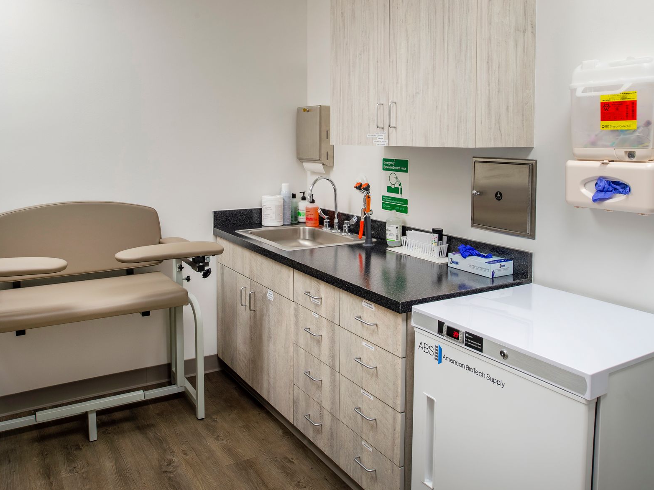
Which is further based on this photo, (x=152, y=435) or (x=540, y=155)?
(x=152, y=435)

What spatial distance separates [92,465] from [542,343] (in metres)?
2.03

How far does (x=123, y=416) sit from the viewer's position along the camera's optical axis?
9.93 ft

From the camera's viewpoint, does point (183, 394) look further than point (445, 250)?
Yes

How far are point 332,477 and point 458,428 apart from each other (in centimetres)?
94

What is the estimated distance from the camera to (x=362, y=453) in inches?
88.9

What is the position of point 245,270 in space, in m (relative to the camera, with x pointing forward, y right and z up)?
(3.18, -0.45, -0.14)

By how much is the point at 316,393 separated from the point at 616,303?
1.25 m

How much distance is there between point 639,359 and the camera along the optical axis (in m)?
1.52

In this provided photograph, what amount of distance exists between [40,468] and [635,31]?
288 cm

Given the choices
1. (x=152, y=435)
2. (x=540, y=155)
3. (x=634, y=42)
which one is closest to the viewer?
(x=634, y=42)

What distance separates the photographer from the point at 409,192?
2.93m

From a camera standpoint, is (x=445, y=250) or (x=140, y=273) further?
(x=140, y=273)

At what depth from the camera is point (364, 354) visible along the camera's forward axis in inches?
86.3

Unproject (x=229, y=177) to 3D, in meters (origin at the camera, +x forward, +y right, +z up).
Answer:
(3.53, -0.59, 0.41)

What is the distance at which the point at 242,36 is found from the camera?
11.4 feet

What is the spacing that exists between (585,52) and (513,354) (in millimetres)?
1131

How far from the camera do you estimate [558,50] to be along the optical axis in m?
2.12

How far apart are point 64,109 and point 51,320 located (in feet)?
3.82

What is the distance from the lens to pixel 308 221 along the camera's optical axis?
3571mm

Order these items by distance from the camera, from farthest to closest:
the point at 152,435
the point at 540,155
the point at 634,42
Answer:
the point at 152,435 → the point at 540,155 → the point at 634,42

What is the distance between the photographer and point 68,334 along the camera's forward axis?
3.11 m

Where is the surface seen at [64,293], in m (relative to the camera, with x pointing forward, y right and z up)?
(2.70, -1.23, -0.23)
